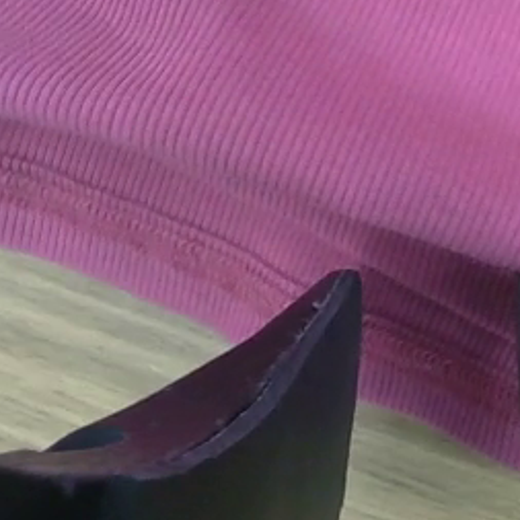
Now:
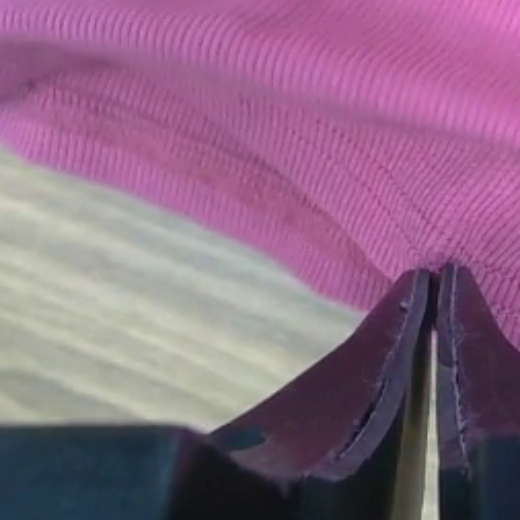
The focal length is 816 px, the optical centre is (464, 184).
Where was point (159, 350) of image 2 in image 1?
hidden
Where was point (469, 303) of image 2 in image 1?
on the gripper
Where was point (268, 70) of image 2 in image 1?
[202, 128]
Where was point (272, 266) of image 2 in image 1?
[214, 338]
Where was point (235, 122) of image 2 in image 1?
[168, 182]
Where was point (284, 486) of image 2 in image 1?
on the gripper
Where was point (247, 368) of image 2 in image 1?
hidden
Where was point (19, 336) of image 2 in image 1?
out of view
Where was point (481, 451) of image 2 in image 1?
on the gripper
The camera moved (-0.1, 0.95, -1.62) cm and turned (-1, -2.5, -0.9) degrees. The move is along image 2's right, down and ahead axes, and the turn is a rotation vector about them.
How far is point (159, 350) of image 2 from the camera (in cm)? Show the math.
Same point in image 1: hidden, so can't triangulate
Estimated depth ≈ 19.9 cm
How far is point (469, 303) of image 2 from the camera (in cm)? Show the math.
Same point in image 1: it moves with the camera, so can't triangulate
Estimated depth ≈ 12.2 cm
